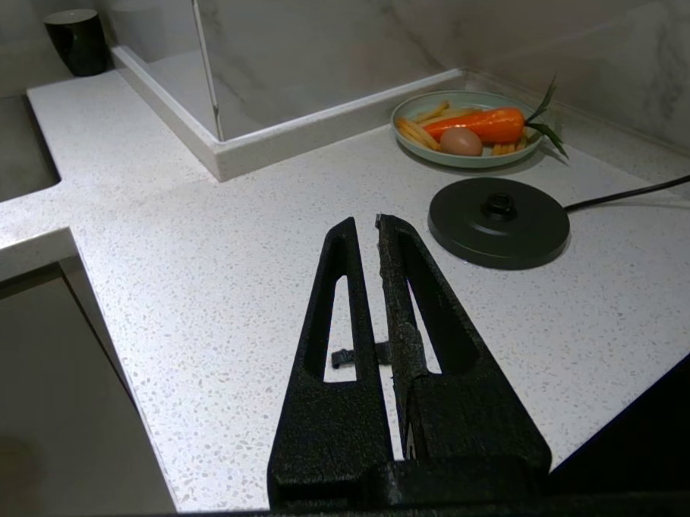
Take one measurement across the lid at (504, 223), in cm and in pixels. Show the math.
Actual size ≈ 13.7 cm
Opposite edges: (428, 215), (569, 231)
Size in the image = sqrt((569 - 428)^2 + (231 - 215)^2) = 142 px
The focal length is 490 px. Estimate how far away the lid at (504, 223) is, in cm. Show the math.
Distance from the camera = focal length * actual size / size in the image = 490 * 13.7 / 142 = 47.3 cm
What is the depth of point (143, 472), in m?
0.86
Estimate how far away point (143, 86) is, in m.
0.78
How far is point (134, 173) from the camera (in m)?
0.63
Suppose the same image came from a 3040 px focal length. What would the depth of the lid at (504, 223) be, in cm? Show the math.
Distance from the camera = focal length * actual size / size in the image = 3040 * 13.7 / 142 = 293.3 cm
